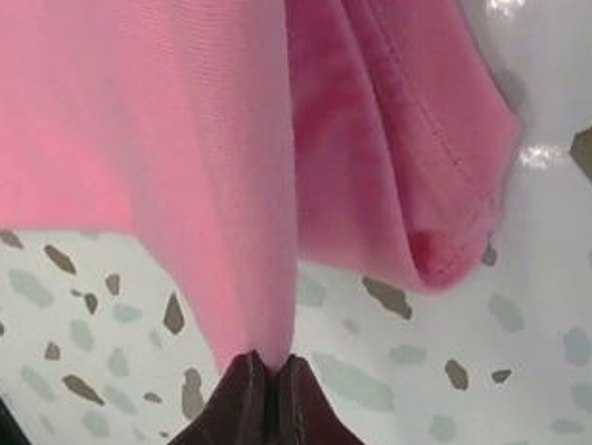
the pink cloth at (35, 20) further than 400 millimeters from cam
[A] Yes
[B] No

[B] No

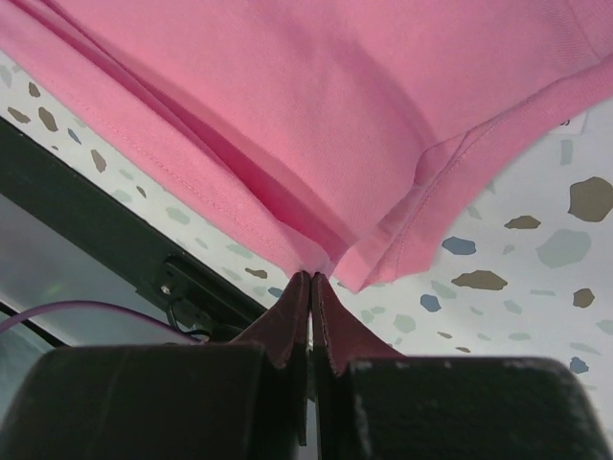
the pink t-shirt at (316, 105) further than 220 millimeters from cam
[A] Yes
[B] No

[B] No

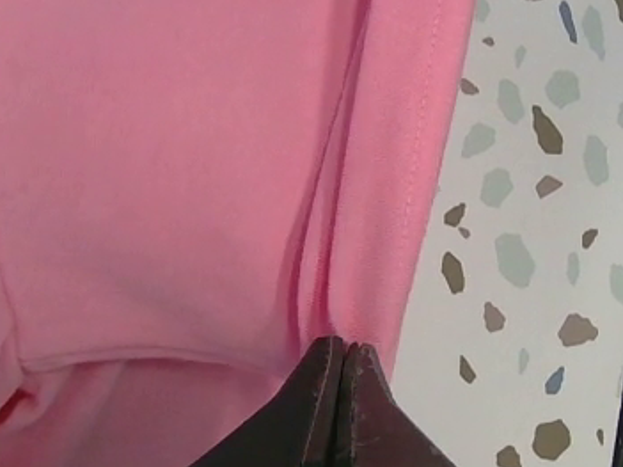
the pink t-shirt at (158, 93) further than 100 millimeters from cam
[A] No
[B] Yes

[B] Yes

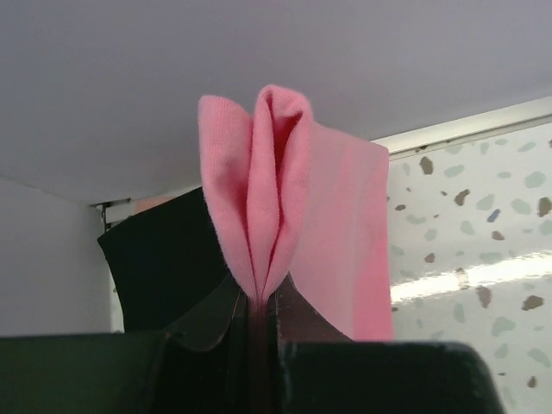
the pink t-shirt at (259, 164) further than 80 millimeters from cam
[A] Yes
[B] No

[A] Yes

